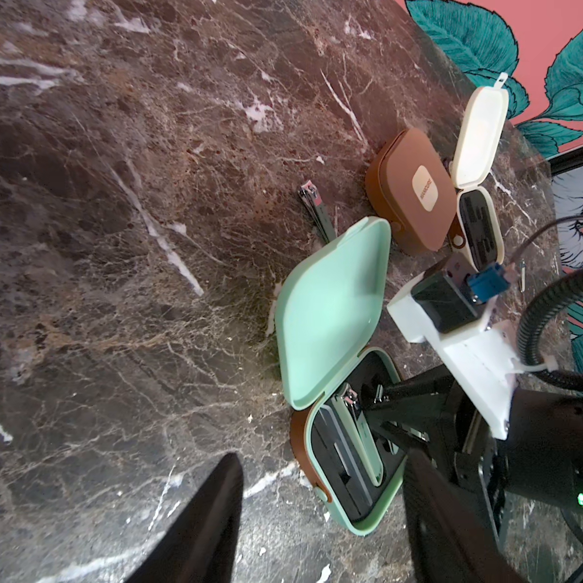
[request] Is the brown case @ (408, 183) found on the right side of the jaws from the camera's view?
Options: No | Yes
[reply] Yes
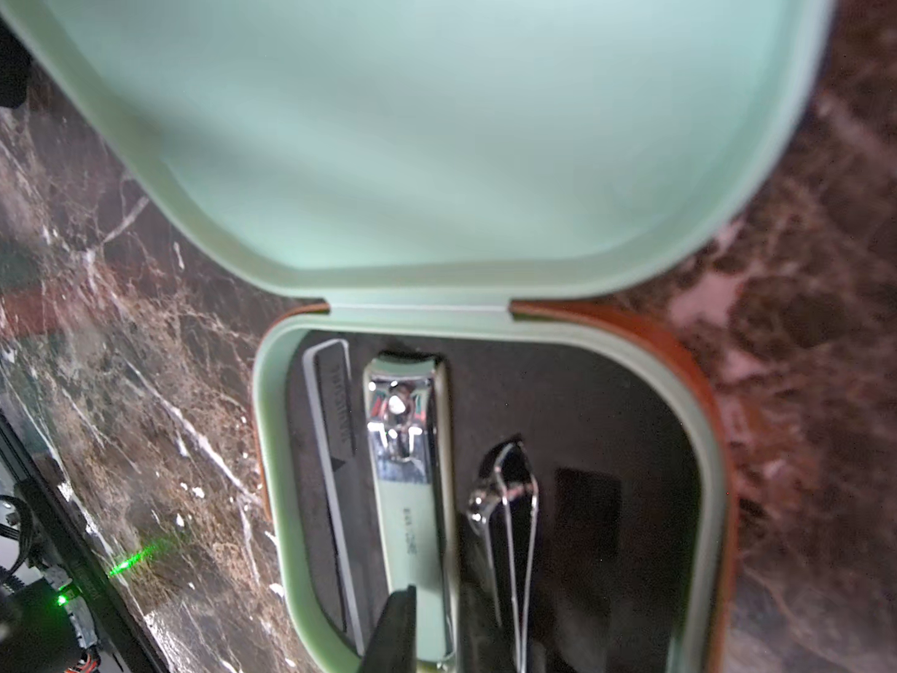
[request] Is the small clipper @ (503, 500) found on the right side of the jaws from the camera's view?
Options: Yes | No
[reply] Yes
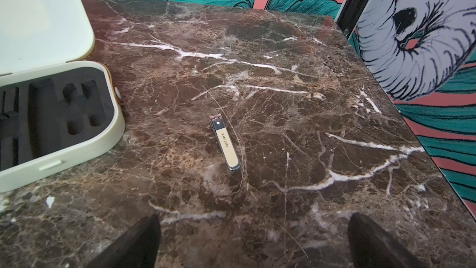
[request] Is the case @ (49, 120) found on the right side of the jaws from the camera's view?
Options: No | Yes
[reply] No
